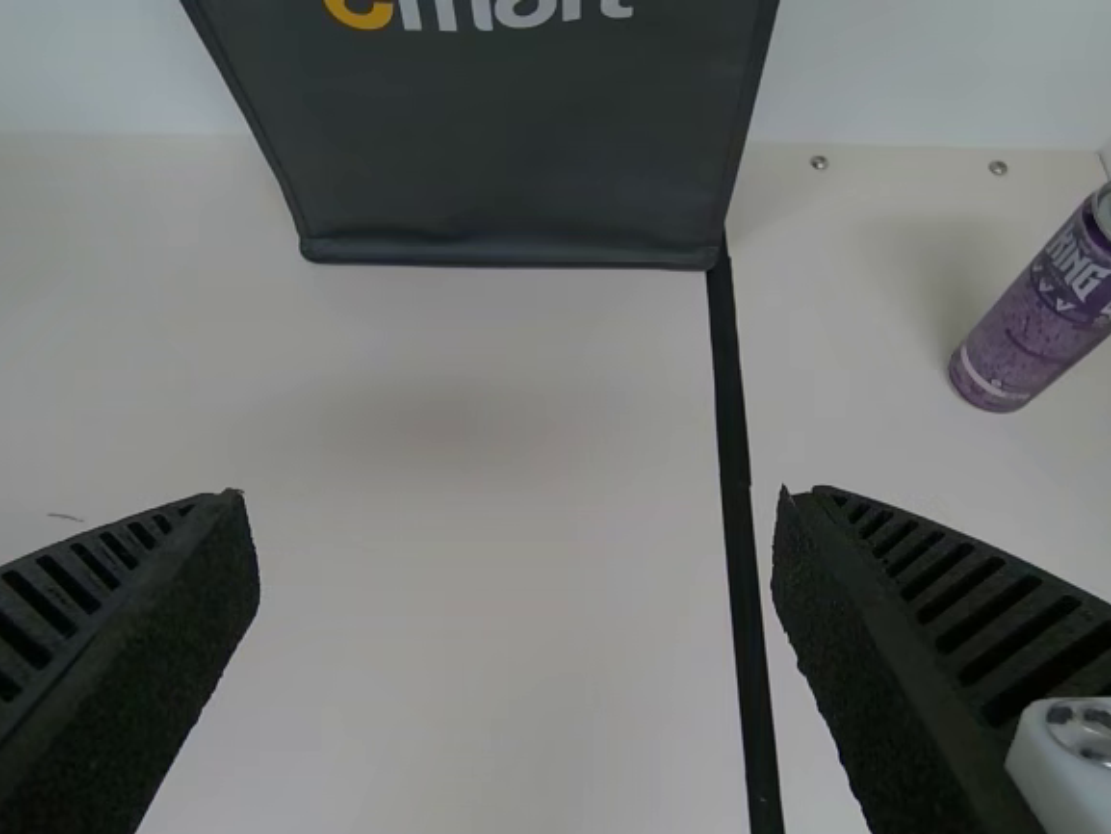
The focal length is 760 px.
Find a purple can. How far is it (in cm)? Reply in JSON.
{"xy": [1059, 307], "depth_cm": 39.9}
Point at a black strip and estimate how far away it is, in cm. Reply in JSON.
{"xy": [738, 503], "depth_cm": 46.4}
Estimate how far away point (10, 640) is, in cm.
7.9
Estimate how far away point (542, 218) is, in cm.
50.8
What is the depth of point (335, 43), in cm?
38.1
